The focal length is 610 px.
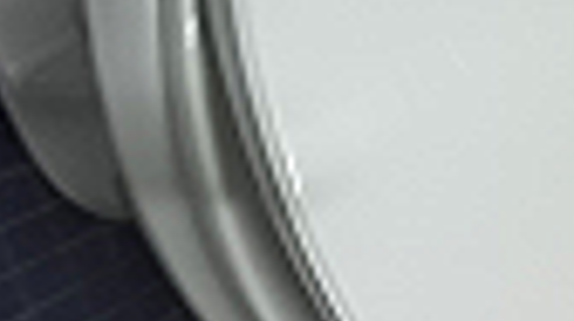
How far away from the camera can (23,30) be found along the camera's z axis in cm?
64.2

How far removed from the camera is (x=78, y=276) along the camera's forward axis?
0.75m

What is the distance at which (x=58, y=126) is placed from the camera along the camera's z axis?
63.6cm

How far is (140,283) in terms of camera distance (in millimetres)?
804

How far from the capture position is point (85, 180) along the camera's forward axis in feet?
2.18

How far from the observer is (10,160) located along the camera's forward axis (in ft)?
2.24

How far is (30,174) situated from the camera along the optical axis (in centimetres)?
69.8

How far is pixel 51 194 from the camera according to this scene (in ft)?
2.35

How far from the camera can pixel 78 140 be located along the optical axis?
635mm
